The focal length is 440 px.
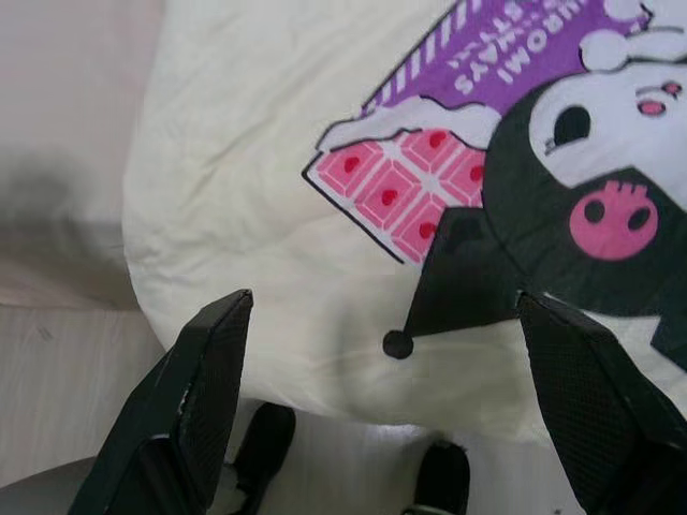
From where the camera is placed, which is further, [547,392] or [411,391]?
[411,391]

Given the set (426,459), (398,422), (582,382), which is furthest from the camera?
(426,459)

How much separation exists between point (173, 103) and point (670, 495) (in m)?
0.274

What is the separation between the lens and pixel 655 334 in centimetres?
17.8

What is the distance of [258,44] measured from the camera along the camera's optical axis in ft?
0.805

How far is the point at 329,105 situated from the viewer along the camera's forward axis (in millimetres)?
226

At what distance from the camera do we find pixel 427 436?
2.033 feet

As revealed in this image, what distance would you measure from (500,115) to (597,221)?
63 mm

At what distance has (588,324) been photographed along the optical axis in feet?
0.281

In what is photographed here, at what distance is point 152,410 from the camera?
0.223ft

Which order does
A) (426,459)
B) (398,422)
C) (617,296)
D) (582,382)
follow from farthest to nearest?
(426,459)
(398,422)
(617,296)
(582,382)

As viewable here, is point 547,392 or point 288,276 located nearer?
point 547,392

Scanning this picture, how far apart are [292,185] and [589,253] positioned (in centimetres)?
14.3

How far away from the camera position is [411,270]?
0.685 feet

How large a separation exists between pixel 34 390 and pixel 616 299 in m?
0.947

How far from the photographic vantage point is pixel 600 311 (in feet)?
0.589

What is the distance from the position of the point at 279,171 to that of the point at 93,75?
0.741 feet

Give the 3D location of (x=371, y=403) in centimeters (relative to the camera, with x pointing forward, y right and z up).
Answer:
(22.6, 1.6, -7.9)

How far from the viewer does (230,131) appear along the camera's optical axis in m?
0.243

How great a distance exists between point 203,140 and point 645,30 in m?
0.219

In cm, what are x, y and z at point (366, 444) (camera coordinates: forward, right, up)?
(63.3, 3.7, -28.1)

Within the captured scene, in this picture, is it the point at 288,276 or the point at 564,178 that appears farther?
the point at 288,276

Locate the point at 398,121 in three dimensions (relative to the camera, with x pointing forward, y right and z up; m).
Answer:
(0.212, 0.028, 0.064)
